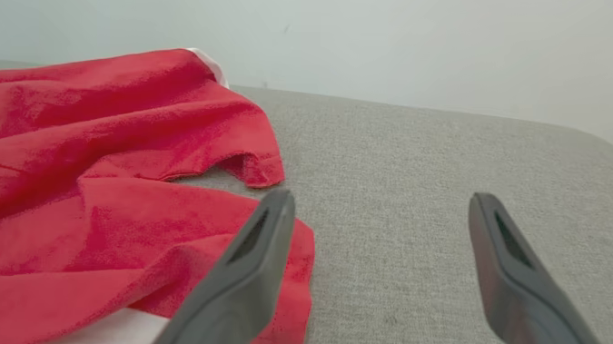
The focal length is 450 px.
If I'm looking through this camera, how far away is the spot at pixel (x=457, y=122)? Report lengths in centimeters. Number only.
41.1
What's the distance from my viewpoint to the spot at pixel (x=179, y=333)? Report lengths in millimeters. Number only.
72
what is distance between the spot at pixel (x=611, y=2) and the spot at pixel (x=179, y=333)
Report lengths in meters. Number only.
0.729
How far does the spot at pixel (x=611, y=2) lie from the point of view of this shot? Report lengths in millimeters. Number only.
567
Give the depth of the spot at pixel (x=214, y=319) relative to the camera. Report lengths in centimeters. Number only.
7.5
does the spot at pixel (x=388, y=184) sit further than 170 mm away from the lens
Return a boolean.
True
